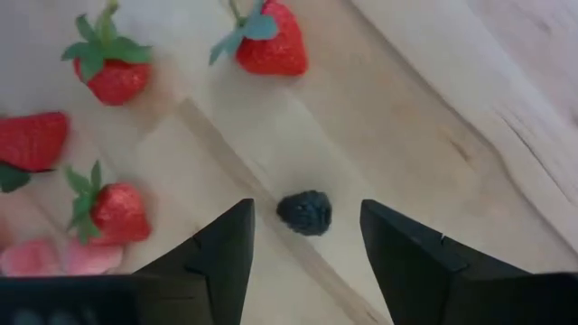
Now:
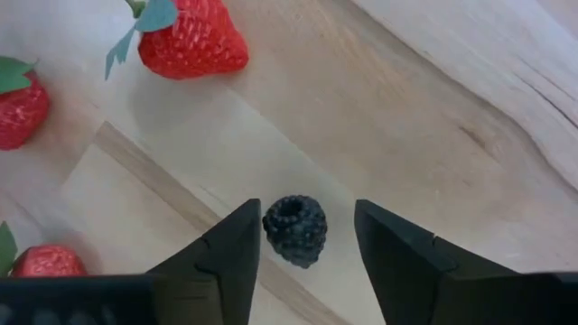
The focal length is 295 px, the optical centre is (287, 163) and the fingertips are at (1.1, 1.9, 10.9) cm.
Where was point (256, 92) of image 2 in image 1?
[308, 93]
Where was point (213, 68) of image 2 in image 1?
[283, 70]
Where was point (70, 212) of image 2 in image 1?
[141, 162]
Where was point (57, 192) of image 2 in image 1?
[135, 145]
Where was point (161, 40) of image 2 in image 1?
[258, 45]
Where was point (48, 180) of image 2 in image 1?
[131, 134]
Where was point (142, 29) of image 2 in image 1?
[246, 35]
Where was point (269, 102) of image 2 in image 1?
[316, 102]
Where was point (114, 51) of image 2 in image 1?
[222, 45]
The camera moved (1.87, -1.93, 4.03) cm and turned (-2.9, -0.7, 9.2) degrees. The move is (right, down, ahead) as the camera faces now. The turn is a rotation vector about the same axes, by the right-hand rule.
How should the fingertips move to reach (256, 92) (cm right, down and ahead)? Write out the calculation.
In image 1: (308, 93)
Lens distortion: small
Without the rotation = (308, 93) rotated by (2.9, 0.7, -9.2) degrees = (299, 74)
Parallax in x = 299 - 256 = 43 px
Pixels from centre = 299 - 287 = 12 px
Depth = (focal length × move right - pixels from centre × move ahead) / parallax = (295 × 1.87 - 12 × 4.03) / 43 = (551.65 - 48.36) / 43 = 503.29 / 43 = 11.7 cm
Right of the camera = (x - centre x) × depth / focal length = (256 - 287) × 11.7 / 295 = -1.2 cm
Down from the camera = (y - centre y) × depth / focal length = (92 - 163) × 11.7 / 295 = -2.8 cm
Offset = (right, down, depth) - fingertips = (-1.2, -2.8, 11.7) - (1.1, 1.9, 10.9) = (-2.3, -4.7, 0.8) cm
Would closing now pinch that exact spot? no
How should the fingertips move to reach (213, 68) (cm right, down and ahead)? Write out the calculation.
In image 1: (283, 70)
Lens distortion: small
Without the rotation = (283, 70) rotated by (2.9, 0.7, -9.2) degrees = (270, 55)
Parallax in x = 270 - 213 = 57 px
Pixels from centre = 270 - 287 = -17 px
Depth = (focal length × move right - pixels from centre × move ahead) / parallax = (295 × 1.87 - (-17) × 4.03) / 57 = (551.65 - (-68.51)) / 57 = 620.16 / 57 = 10.9 cm
Right of the camera = (x - centre x) × depth / focal length = (213 - 287) × 10.9 / 295 = -2.7 cm
Down from the camera = (y - centre y) × depth / focal length = (68 - 163) × 10.9 / 295 = -3.5 cm
Offset = (right, down, depth) - fingertips = (-2.7, -3.5, 10.9) - (1.1, 1.9, 10.9) = (-3.8, -5.4, 0.0) cm
Would closing now pinch that exact spot? no
